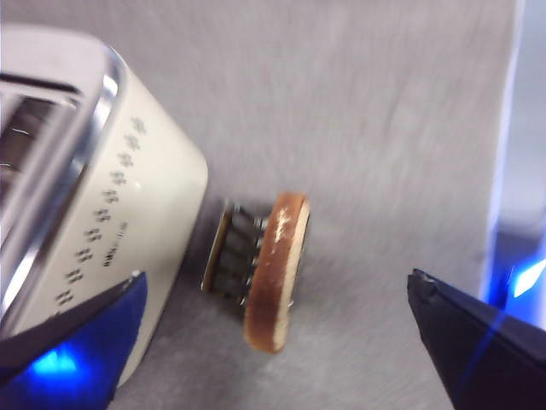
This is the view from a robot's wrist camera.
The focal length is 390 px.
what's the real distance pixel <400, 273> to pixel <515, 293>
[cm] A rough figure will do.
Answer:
9 cm.
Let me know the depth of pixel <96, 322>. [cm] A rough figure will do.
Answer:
9 cm.
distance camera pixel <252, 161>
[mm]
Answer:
409 mm.
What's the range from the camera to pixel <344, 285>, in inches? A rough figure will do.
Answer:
14 in.
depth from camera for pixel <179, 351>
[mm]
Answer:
359 mm.
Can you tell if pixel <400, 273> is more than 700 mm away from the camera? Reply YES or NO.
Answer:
NO.
